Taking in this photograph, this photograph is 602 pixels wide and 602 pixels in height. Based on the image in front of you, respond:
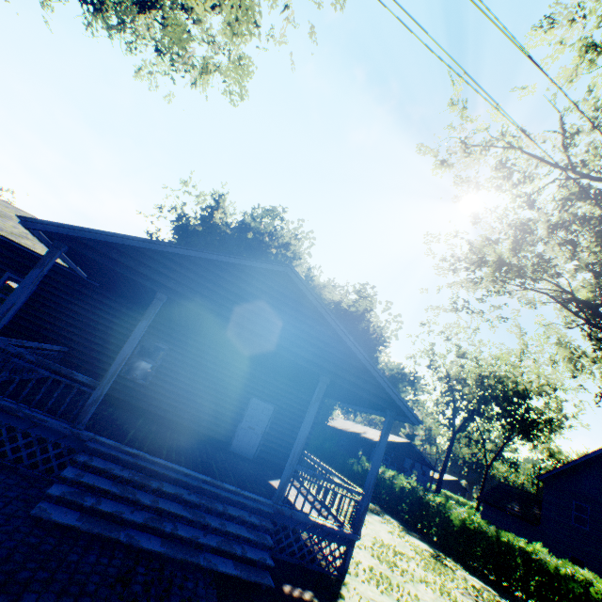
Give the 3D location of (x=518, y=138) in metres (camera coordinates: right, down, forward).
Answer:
(9.35, -6.97, 12.93)

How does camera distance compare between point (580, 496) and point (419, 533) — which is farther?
point (580, 496)

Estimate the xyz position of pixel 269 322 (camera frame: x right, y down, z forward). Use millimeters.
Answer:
(-887, 595, 8469)

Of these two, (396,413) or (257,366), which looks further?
(257,366)

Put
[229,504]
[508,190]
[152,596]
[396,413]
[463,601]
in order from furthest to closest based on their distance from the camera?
[508,190]
[463,601]
[396,413]
[229,504]
[152,596]

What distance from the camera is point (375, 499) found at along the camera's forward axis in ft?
79.8

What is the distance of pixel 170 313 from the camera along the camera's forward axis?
10180 mm

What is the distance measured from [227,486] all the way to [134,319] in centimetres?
752

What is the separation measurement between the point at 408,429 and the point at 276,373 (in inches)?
2687

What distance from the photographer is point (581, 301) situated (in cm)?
1597

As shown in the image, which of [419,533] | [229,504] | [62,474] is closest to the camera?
[62,474]

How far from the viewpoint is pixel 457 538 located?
1752cm

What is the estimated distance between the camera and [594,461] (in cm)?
2311

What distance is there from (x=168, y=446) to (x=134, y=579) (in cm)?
423

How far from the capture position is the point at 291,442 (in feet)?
42.4

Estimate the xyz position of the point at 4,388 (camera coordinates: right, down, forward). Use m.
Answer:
(-7.08, 2.10, 7.18)

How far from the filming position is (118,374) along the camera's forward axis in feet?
36.7

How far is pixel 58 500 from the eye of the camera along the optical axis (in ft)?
18.8

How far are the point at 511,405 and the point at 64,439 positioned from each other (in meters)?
54.4

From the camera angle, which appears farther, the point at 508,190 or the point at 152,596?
the point at 508,190

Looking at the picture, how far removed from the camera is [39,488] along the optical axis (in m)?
5.82

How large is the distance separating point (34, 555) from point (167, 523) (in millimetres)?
2145

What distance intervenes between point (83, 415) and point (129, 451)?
1.28 m
